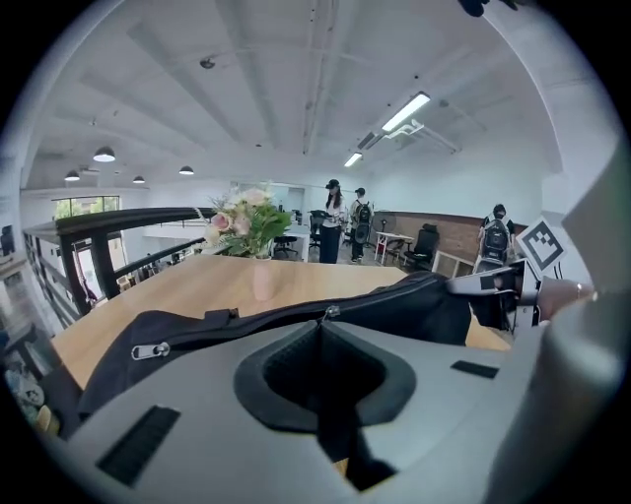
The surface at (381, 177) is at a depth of 182.2 inches.
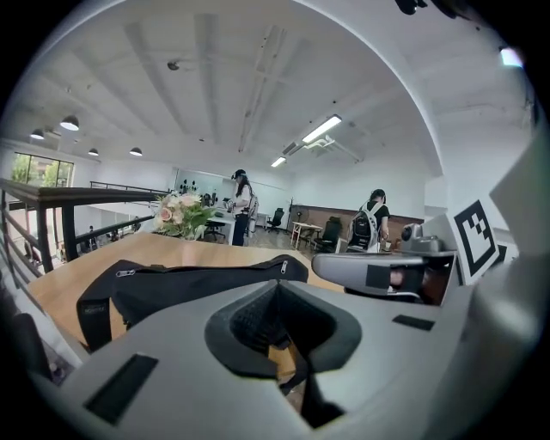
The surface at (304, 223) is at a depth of 188.6 inches.
